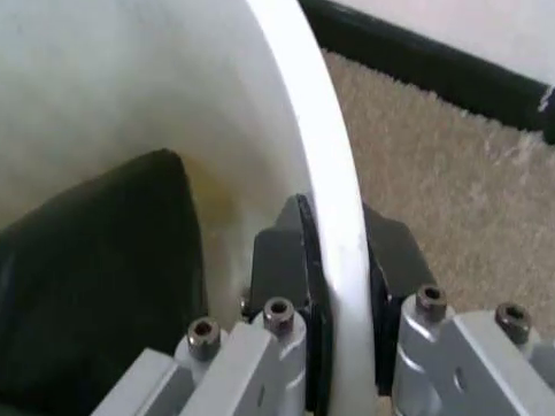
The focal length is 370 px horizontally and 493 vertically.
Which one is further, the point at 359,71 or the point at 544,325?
the point at 359,71

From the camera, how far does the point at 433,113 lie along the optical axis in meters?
0.378

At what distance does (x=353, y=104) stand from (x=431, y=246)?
0.134 metres

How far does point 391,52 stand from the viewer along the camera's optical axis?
364 mm

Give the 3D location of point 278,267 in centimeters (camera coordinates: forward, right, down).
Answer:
(10.0, 0.0, 1.2)

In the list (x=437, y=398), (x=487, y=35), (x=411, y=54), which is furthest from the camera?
(x=411, y=54)

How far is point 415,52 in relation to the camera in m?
0.350

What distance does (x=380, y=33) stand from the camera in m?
0.351

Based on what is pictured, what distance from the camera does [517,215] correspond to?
35.1cm

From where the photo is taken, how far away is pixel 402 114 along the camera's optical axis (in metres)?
0.382

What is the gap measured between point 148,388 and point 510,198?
1.243ft

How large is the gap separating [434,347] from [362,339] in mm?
21

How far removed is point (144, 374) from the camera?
7.4cm

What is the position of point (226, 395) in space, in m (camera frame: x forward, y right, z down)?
(0.068, -0.009, 0.026)

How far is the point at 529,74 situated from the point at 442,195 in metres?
0.105

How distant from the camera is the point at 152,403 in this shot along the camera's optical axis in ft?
0.228

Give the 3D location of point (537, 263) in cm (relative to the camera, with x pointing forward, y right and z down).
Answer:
(34.1, 24.2, 3.9)

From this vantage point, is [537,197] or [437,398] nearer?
[437,398]

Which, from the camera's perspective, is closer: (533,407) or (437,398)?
(533,407)

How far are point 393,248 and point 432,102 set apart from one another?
31.5 cm

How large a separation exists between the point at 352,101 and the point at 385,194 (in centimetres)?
8.2

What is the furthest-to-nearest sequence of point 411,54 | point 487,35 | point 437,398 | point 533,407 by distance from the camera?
point 411,54, point 487,35, point 437,398, point 533,407

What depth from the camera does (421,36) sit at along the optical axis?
0.334 meters
